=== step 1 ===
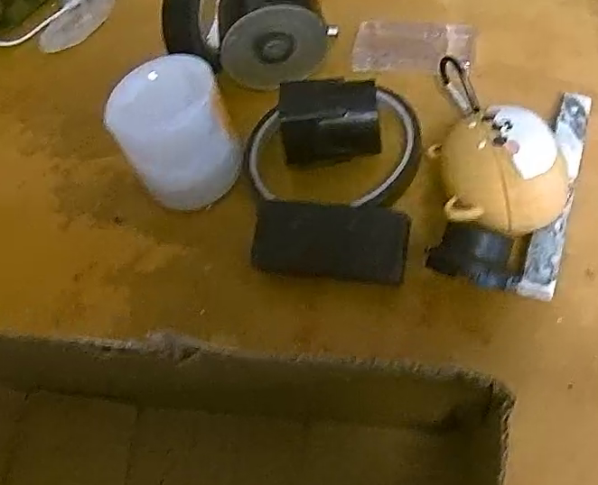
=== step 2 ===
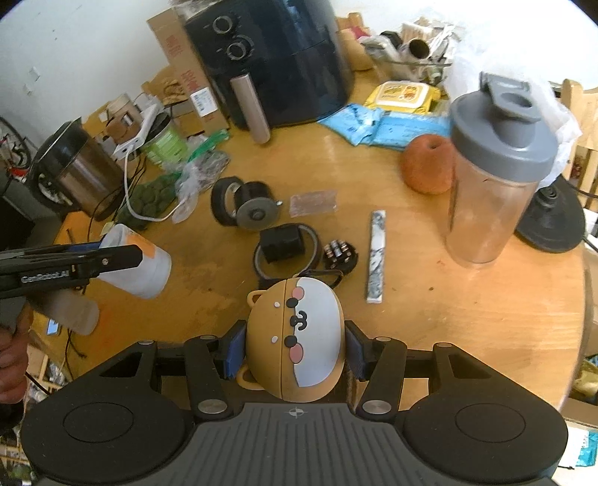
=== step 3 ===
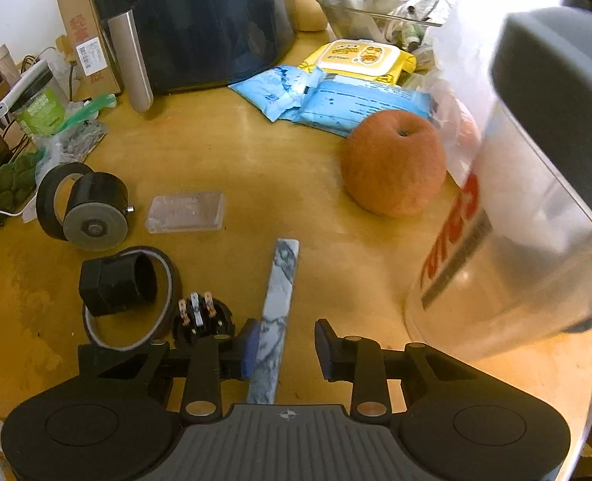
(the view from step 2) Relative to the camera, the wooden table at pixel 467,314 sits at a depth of 25.0 cm.
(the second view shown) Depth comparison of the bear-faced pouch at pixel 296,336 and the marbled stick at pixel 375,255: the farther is the marbled stick.
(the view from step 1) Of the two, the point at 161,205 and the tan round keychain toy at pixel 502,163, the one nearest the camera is the tan round keychain toy at pixel 502,163.
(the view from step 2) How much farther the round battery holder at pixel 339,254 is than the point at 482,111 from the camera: 17.3 cm.
